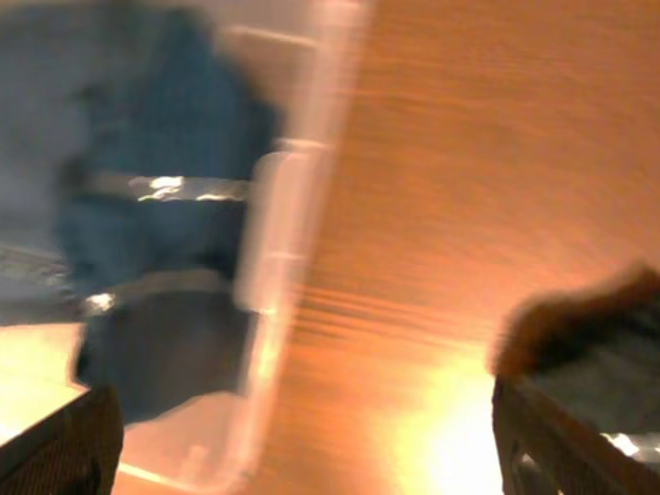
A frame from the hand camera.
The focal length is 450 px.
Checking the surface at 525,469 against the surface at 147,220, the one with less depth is the surface at 525,469.
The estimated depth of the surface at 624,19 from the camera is 30.4 cm.
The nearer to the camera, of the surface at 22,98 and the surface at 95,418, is the surface at 95,418.
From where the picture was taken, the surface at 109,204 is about 25.1 cm away.
